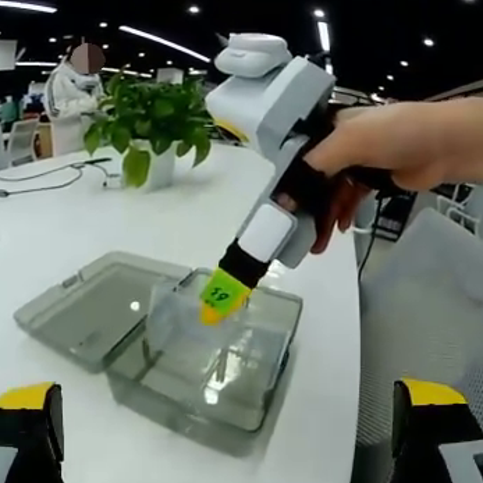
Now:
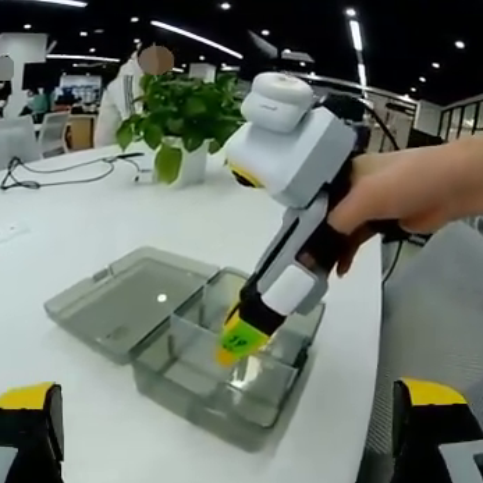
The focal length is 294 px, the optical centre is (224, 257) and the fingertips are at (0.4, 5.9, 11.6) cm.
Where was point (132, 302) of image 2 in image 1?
[104, 309]
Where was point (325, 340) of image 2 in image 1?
[305, 337]
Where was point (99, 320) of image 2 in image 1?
[70, 328]
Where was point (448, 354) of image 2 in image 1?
[432, 345]
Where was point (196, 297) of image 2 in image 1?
[170, 300]
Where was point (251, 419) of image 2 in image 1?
[235, 423]
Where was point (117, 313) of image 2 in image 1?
[89, 320]
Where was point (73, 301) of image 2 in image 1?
[43, 309]
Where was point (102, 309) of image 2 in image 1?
[73, 317]
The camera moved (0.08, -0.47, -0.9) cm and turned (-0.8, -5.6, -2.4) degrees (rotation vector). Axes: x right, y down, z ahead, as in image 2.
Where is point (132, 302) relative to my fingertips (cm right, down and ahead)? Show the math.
Match in image 1: (104, 309)
Lens distortion: small
Without the rotation = (104, 309) rotated by (0.8, 5.6, 2.4) degrees = (135, 299)
Disparity in x = 135 - 132 = 3 px, too small to triangulate
Depth ≈ 28.2 cm
Right of the camera ≈ -9.2 cm
Down from the camera ≈ 4.5 cm
Offset = (right, down, depth) - fingertips = (-9.2, 4.5, 28.2) - (0.4, 5.9, 11.6) = (-9.6, -1.4, 16.6) cm
Between the fingers? no
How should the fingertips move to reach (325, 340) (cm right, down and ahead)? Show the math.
Match in image 1: (305, 337)
Lens distortion: small
Without the rotation = (305, 337) rotated by (0.8, 5.6, 2.4) degrees = (333, 339)
Disparity in x = 333 - 325 = 8 px, too small to triangulate
Depth ≈ 29.7 cm
Right of the camera ≈ 10.9 cm
Down from the camera ≈ 9.0 cm
Offset = (right, down, depth) - fingertips = (10.9, 9.0, 29.7) - (0.4, 5.9, 11.6) = (10.5, 3.1, 18.1) cm
Between the fingers? no
